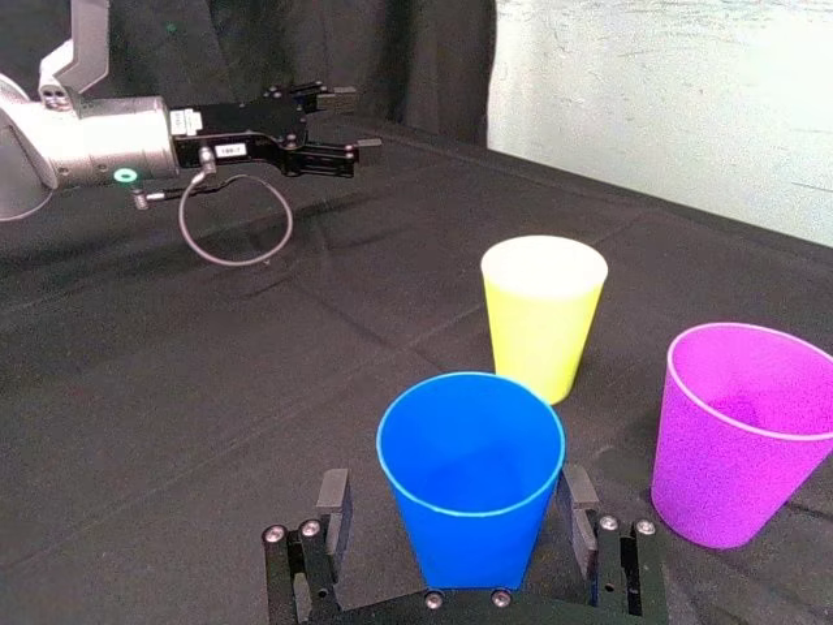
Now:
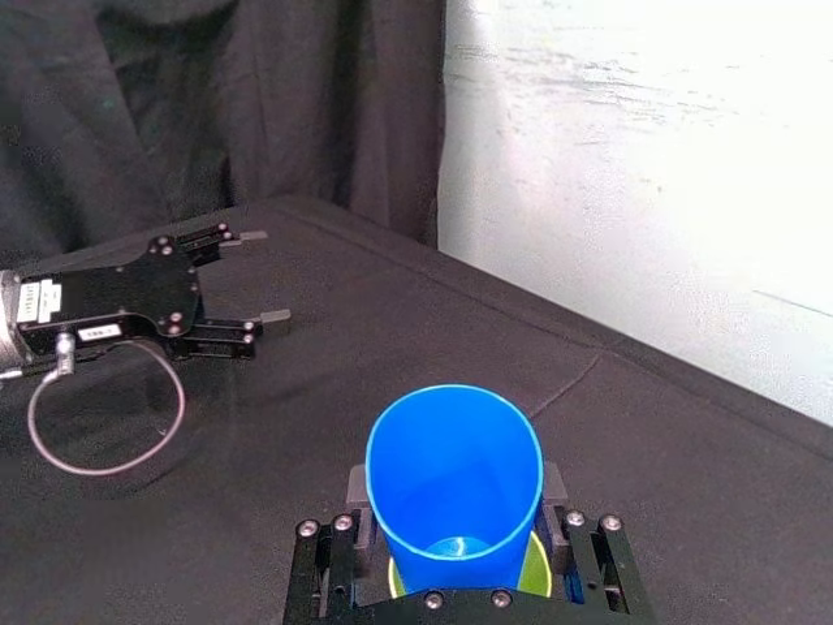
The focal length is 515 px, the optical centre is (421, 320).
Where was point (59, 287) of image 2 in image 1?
[198, 114]
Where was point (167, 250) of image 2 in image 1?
[277, 95]
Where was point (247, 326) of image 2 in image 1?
[348, 147]
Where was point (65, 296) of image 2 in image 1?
[204, 120]
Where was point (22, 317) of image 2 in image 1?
[175, 131]
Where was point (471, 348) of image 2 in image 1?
[526, 209]
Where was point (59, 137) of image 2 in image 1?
[153, 49]
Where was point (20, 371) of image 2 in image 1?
[162, 194]
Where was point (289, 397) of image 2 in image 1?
[370, 241]
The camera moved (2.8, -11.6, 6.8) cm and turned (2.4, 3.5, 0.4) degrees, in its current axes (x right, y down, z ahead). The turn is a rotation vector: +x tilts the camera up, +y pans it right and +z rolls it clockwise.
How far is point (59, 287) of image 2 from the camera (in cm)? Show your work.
Same point in image 1: (198, 114)
Lens distortion: small
Without the rotation = (198, 114) rotated by (-2.4, -3.5, -0.4) degrees = (162, 135)
Shift in y = 135 − 287 = -152 px
Pixels from centre = 135 − 320 = -185 px
Depth = (focal length × move down − pixels from centre × move ahead) ÷ shift = (515 × (-11.6) − (-185) × 6.8) ÷ (-152) = (-5974 − (-1258)) ÷ (-152) = -4716 ÷ (-152) = 31.0 cm
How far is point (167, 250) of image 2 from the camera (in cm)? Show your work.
Same point in image 1: (277, 95)
Lens distortion: small
Without the rotation = (277, 95) rotated by (-2.4, -3.5, -0.4) degrees = (244, 117)
Shift in y = 117 − 250 = -133 px
Pixels from centre = 117 − 320 = -203 px
Depth = (focal length × move down − pixels from centre × move ahead) ÷ shift = (515 × (-11.6) − (-203) × 6.8) ÷ (-133) = (-5974 − (-1380.4)) ÷ (-133) = -4593.6 ÷ (-133) = 34.5 cm
